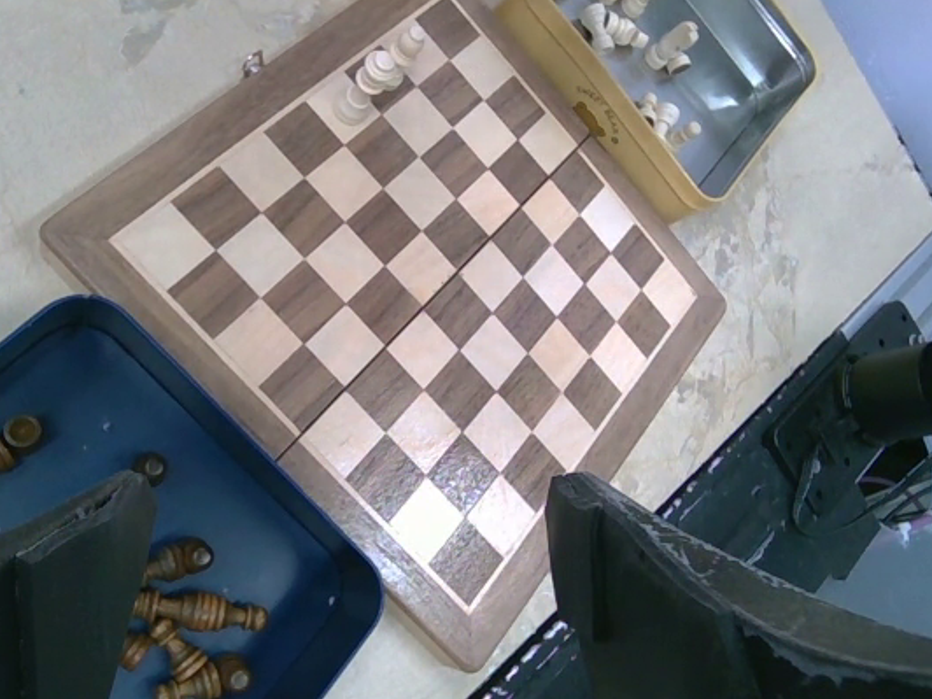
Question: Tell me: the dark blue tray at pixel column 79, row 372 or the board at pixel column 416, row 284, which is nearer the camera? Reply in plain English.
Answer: Weighing the dark blue tray at pixel column 79, row 372 against the board at pixel column 416, row 284 for camera distance, the nearer is the dark blue tray.

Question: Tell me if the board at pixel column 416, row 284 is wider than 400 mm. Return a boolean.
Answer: false

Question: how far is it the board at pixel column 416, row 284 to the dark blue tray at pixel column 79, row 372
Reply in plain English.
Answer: The board at pixel column 416, row 284 and the dark blue tray at pixel column 79, row 372 sit about 16.7 cm from each other.

